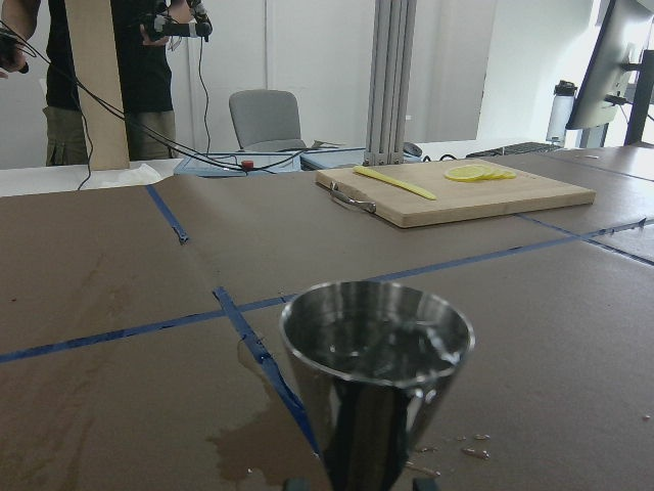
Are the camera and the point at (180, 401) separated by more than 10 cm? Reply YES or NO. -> YES.
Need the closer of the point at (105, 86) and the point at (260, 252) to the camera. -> The point at (260, 252) sits closer.
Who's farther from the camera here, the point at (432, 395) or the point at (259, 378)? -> I think the point at (259, 378).
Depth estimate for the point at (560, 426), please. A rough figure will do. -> Its depth is about 26 cm.
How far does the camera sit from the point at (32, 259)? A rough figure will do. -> I'd say 44 cm.
